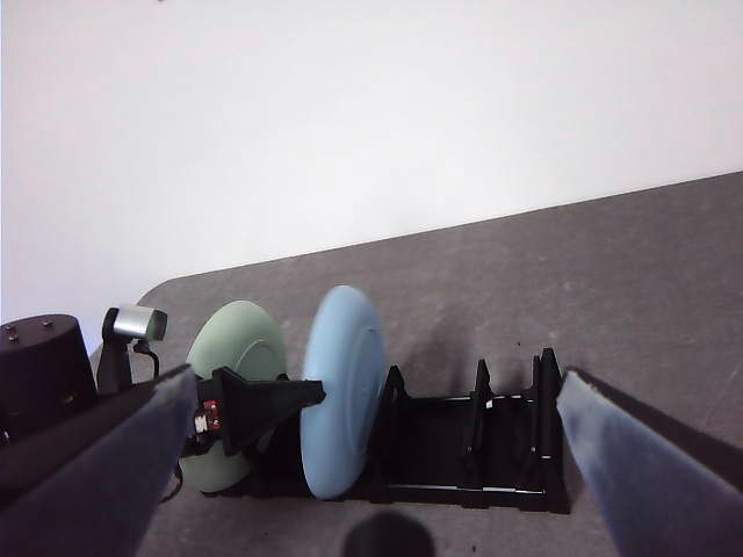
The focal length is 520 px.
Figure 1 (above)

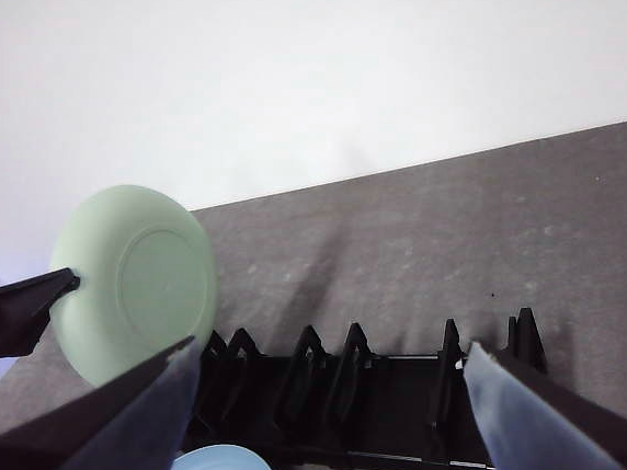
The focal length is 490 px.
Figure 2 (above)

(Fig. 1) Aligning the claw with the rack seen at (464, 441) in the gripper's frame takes 73 mm to the right and 222 mm down.
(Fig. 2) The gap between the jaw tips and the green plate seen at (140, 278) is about 336 mm.
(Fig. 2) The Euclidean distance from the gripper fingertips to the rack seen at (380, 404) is 370 mm.
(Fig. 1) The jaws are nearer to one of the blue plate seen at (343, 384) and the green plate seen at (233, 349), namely the blue plate.
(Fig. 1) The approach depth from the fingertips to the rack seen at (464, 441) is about 253 mm.
